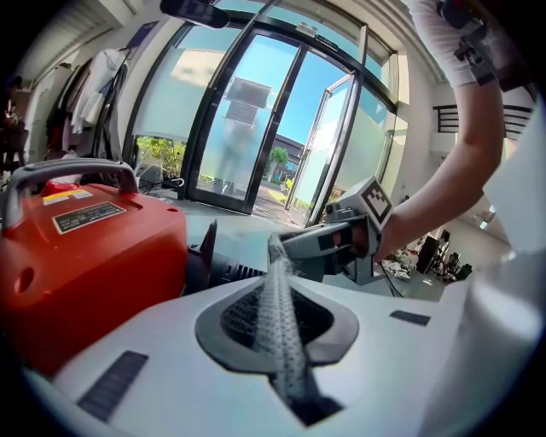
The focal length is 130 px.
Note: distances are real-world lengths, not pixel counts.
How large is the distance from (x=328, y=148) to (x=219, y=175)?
1.34 meters

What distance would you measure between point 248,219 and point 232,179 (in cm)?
45.7

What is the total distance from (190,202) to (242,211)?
0.56 m

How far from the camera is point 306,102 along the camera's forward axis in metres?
1.58

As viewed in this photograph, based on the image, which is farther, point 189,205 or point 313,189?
point 313,189

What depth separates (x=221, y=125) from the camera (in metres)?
1.10

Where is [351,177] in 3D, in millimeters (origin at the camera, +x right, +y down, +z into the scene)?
(1060, -530, 1552)

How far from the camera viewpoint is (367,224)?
13.6 cm

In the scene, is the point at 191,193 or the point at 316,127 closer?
the point at 191,193

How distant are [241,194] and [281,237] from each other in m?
1.27

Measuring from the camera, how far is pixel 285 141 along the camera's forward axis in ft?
6.30

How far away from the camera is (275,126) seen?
1155 millimetres

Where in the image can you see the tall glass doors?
[247, 127]

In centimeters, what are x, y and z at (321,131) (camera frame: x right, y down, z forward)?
(70.8, -124.3, 161.7)

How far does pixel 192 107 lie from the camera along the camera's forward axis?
963 mm

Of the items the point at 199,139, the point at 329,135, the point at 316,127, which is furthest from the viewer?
the point at 316,127

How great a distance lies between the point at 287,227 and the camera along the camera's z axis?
4.879ft

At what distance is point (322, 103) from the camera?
1584 millimetres
